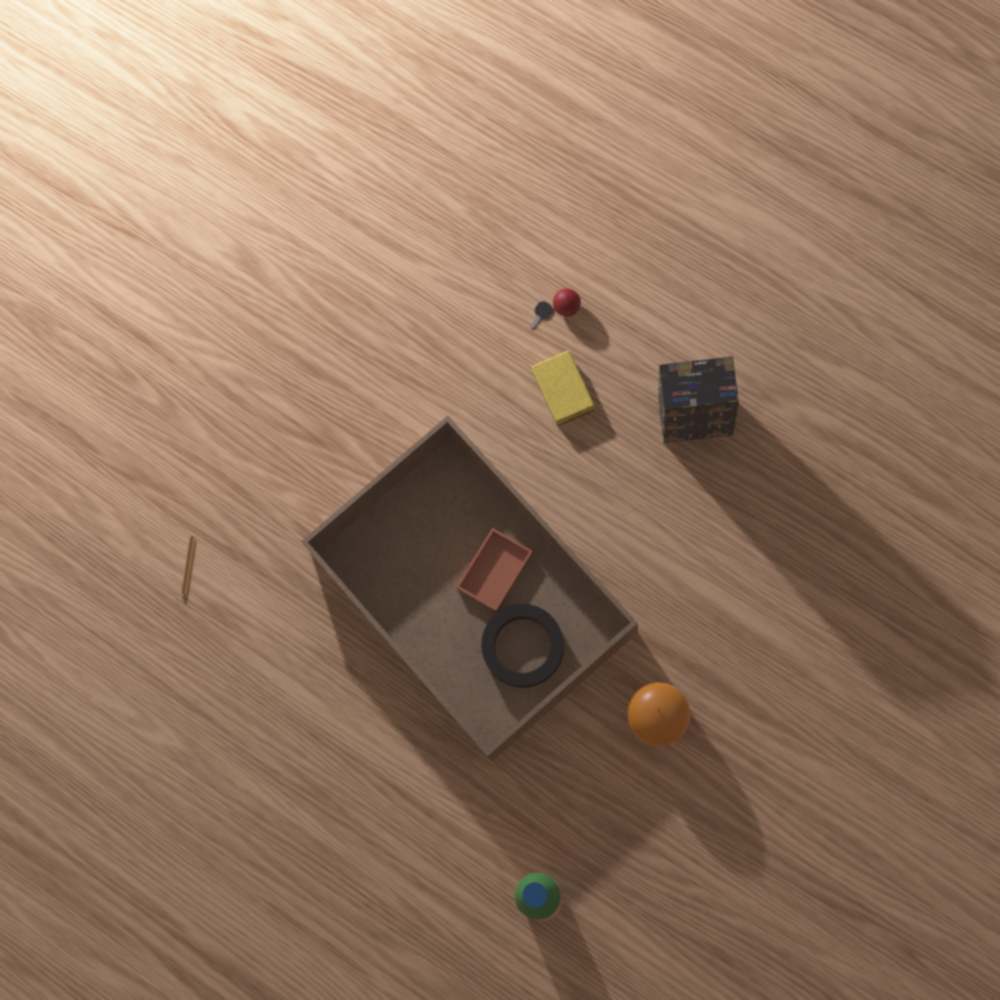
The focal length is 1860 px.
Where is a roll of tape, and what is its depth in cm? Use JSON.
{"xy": [508, 618], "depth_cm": 247.6}
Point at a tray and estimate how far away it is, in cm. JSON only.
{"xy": [494, 570], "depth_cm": 251.4}
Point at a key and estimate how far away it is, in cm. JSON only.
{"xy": [542, 312], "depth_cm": 259.9}
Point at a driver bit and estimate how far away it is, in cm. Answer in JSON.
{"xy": [188, 565], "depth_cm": 254.7}
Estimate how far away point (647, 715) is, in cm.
238.6
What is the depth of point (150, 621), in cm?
254.0
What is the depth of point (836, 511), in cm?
250.4
